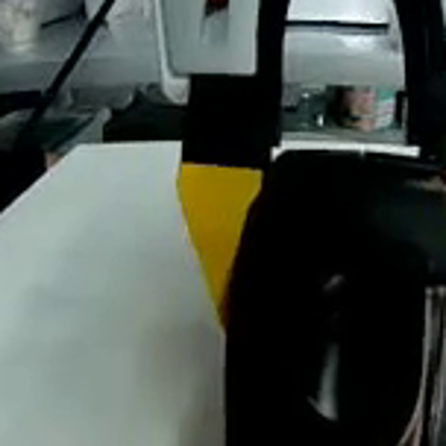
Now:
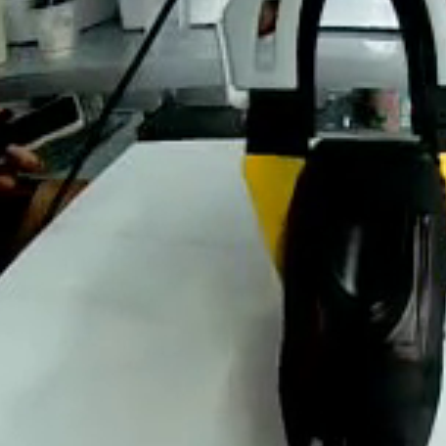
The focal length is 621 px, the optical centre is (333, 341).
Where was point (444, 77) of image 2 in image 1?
out of view
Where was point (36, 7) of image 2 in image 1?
out of view
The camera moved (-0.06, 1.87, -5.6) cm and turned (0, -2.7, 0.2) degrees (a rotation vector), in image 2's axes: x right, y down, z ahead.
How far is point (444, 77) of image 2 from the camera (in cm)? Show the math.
Same point in image 1: out of view, so can't triangulate
Estimated depth ≈ 19.8 cm
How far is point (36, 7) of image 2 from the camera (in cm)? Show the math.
Same point in image 1: out of view, so can't triangulate
Estimated depth ≈ 88.6 cm
